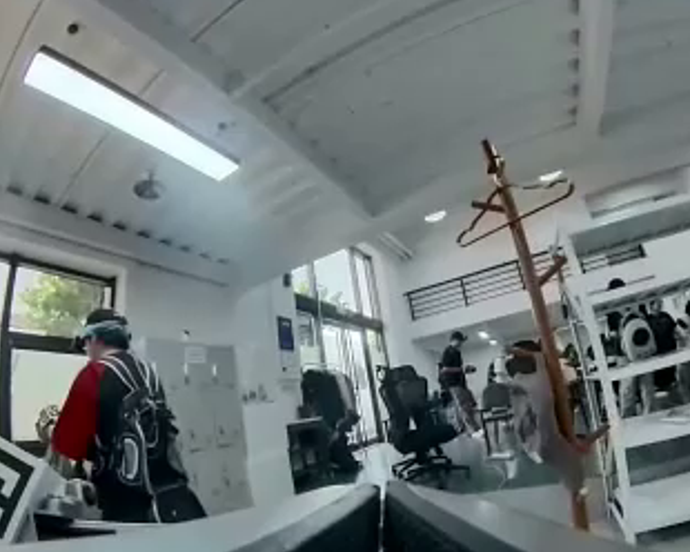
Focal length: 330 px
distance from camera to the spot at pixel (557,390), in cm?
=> 61.7 cm
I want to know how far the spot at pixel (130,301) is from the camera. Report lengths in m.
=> 2.991 m
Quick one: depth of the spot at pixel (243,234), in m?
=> 3.457 m
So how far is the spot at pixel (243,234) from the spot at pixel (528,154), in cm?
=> 276.8 cm
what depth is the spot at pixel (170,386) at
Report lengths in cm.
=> 252.8 cm
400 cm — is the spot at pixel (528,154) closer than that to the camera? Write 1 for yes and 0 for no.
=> 1
